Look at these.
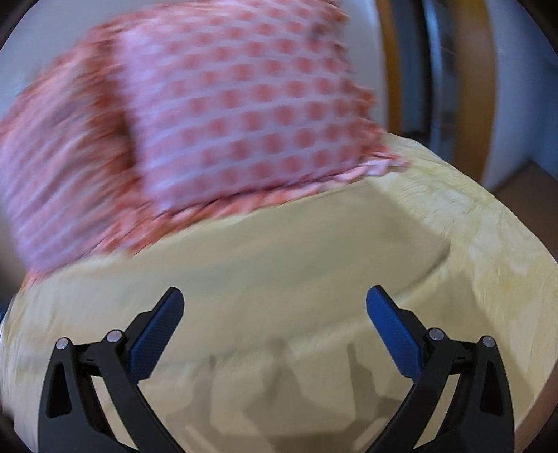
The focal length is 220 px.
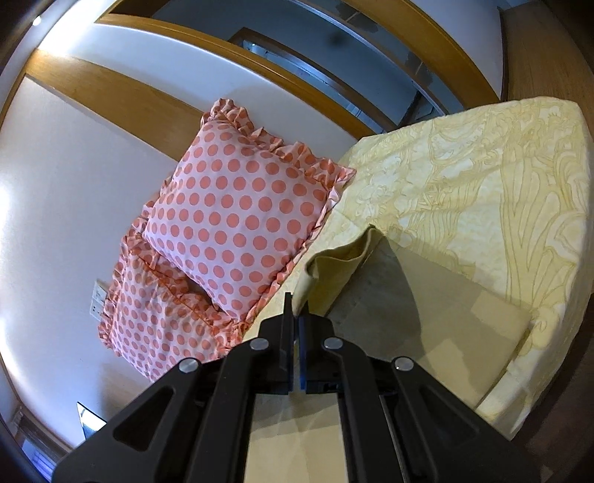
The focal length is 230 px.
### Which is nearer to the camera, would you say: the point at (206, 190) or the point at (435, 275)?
the point at (435, 275)

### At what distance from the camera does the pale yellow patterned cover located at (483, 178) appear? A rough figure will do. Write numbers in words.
fourteen centimetres

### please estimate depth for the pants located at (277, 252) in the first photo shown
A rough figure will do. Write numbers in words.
twenty-five centimetres

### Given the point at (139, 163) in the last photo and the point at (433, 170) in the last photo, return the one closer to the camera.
the point at (433, 170) in the last photo

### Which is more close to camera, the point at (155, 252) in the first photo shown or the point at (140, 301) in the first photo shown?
the point at (140, 301) in the first photo shown

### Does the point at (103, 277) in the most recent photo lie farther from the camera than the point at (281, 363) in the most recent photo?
yes

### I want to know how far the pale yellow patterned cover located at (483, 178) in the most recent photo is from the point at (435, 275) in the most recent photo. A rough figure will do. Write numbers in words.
nine centimetres

